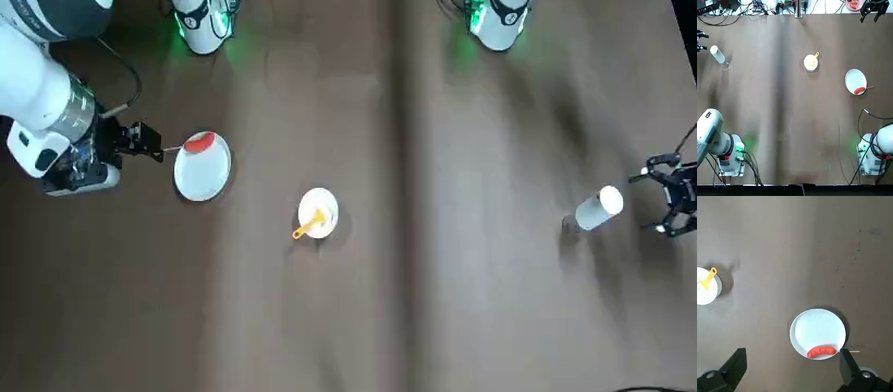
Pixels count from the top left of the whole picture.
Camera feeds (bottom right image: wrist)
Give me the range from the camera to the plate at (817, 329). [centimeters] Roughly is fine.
53 cm.
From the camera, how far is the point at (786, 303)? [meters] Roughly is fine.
0.53 m.
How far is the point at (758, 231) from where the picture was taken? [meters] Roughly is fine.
0.49 m.
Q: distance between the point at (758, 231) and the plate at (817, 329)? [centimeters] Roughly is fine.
37 cm.
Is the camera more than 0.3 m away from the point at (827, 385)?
Yes.
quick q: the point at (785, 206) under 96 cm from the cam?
Yes.
